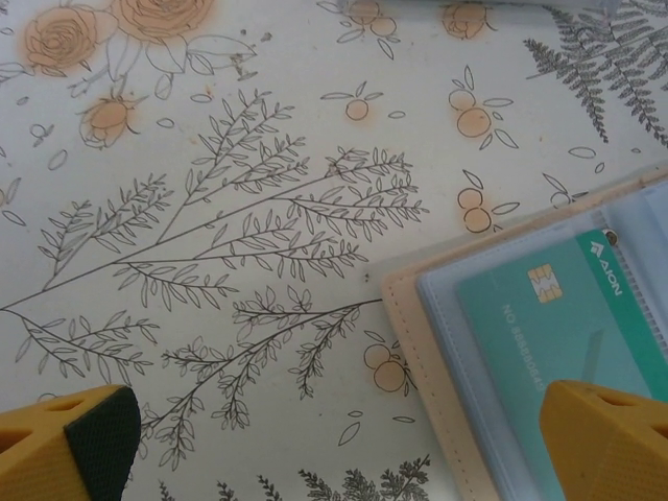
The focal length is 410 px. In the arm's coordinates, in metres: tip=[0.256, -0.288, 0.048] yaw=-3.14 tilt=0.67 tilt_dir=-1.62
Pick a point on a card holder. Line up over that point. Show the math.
Card holder: pixel (455, 383)
Where the gripper would land: (333, 385)
Error right in the picture ≈ 0.039 m
Error up in the picture ≈ 0.000 m
Picture right, in the arm's axes = (cos(yaw), sin(yaw)) = (cos(-3.14), sin(-3.14)) = (-1.000, -0.002)
Picture up, in the arm's axes = (-sin(yaw), cos(yaw)) = (0.002, -1.000)
Move = error right × picture right + error up × picture up = 0.039 × (-1.000, -0.002) + 0.000 × (0.002, -1.000) = (-0.039, 0.000) m
Target = tip + move = (0.256, -0.288) + (-0.039, 0.000) = (0.217, -0.288) m
Length of the move = √((-0.039)² + 0.000²) = 0.039 m
Lined up to begin with (within 0.02 m)? 0.039 ≥ 0.02, so no
